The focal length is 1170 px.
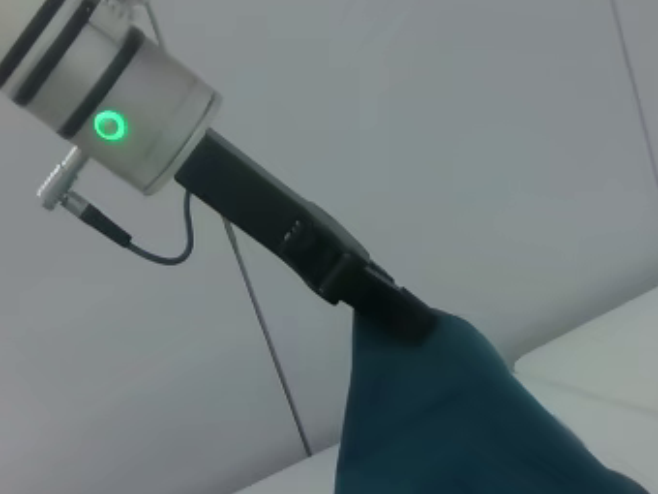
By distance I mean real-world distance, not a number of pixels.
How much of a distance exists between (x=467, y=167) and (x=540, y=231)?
90 mm

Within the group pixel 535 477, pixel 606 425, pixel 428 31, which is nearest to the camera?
pixel 535 477

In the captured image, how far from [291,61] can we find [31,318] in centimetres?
27.2

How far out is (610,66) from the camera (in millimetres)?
1007

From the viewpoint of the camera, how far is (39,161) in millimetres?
832

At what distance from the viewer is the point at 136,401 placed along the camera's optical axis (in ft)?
2.881

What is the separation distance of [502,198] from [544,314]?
110 millimetres

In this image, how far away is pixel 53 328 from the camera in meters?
0.851

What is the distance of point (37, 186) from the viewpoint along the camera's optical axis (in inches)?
32.87

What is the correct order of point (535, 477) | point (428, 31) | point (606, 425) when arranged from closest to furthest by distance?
point (535, 477) < point (606, 425) < point (428, 31)

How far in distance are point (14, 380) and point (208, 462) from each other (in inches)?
6.33

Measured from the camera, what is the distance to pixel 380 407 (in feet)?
1.930

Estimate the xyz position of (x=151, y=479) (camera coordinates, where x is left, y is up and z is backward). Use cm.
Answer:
(13.5, -17.7, -88.9)

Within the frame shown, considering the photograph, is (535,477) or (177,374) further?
(177,374)

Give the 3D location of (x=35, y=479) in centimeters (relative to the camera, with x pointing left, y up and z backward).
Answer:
(21.4, -17.0, -85.7)

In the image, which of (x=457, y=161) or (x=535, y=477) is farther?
(x=457, y=161)

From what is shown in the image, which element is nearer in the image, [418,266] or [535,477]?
[535,477]

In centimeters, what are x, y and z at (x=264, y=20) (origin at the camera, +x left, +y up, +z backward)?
(4.8, 16.9, -88.7)

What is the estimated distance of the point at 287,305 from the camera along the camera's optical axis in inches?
36.01

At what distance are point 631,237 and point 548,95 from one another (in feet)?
0.493

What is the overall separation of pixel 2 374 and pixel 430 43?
415 millimetres

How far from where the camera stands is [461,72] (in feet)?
3.128

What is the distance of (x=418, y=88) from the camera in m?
0.940
